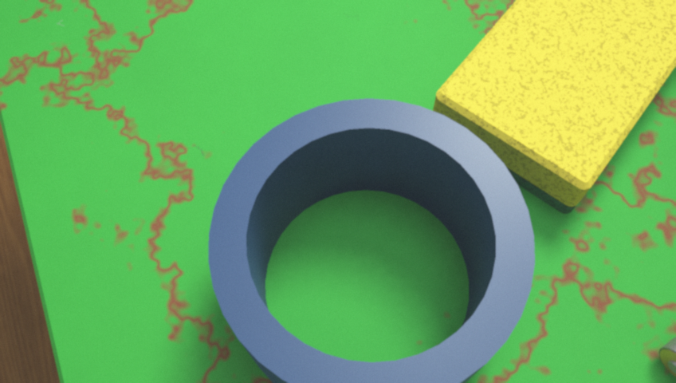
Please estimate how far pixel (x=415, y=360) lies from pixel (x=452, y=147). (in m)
Just about 0.070 m.
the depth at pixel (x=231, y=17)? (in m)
It's roughly 0.291 m from the lens.
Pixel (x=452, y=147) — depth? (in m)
0.205 m.
